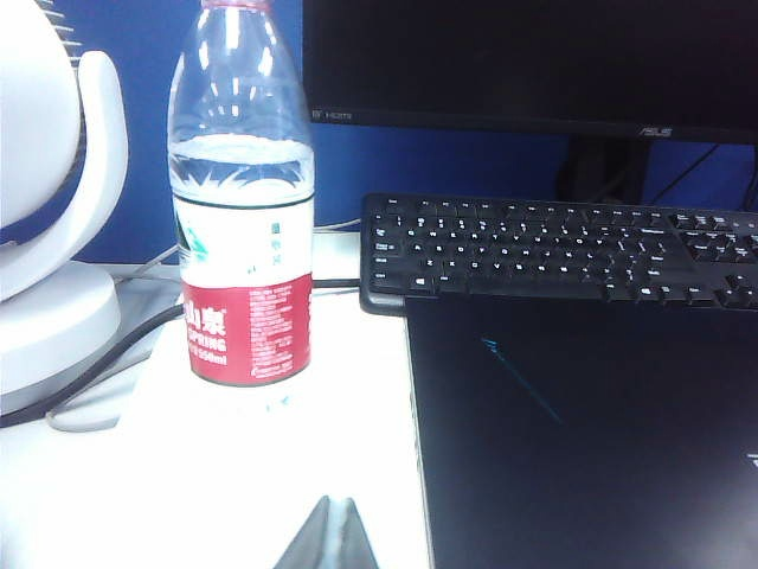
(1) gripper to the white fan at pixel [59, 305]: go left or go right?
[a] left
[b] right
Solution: a
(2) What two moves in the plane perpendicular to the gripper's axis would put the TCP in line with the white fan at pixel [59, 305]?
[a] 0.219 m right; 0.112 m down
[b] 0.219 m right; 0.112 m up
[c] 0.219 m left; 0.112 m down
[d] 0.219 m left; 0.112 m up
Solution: c
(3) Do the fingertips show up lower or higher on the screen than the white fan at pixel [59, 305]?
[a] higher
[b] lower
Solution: b
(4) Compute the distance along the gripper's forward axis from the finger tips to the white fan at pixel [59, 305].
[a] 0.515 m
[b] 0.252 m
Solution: b
